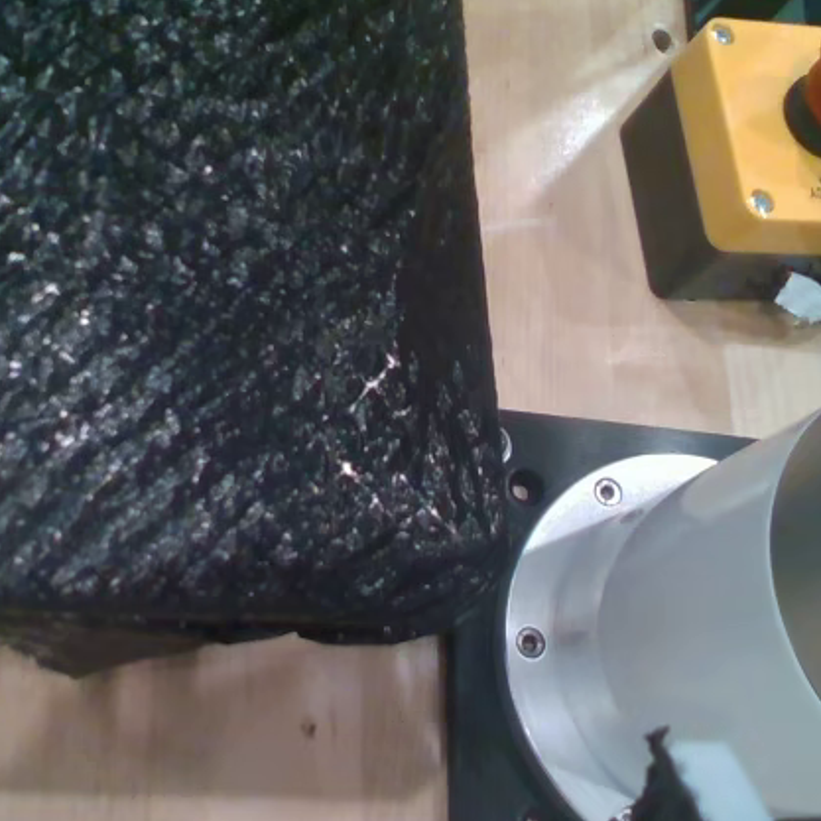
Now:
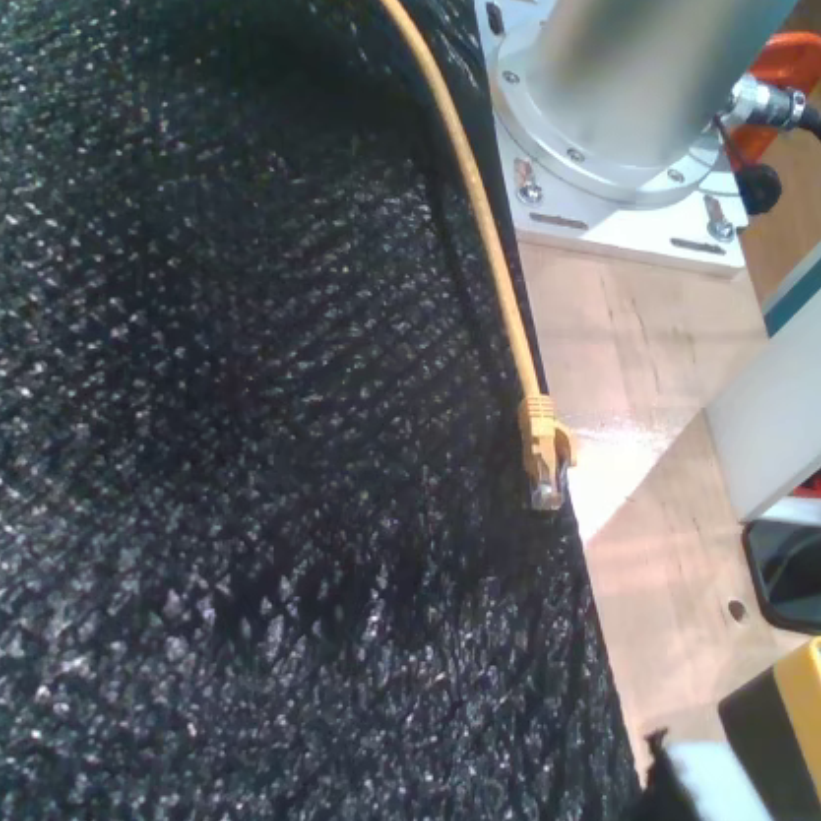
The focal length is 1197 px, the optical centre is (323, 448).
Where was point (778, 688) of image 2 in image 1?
[674, 85]
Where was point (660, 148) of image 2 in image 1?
out of view
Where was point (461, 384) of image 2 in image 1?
out of view
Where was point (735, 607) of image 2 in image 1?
[660, 36]
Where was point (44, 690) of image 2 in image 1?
out of view
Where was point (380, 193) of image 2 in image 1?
out of view
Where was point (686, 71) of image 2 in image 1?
out of view
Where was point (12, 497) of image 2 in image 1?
out of view
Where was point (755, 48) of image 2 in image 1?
out of view
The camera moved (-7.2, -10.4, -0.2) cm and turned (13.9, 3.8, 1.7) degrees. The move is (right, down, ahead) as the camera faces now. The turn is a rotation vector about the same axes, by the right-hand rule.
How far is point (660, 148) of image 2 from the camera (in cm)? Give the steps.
Same point in image 1: out of view, so can't triangulate
Estimated depth ~ 57.4 cm
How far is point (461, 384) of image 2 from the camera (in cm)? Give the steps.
Same point in image 1: out of view, so can't triangulate
Estimated depth ~ 39.1 cm
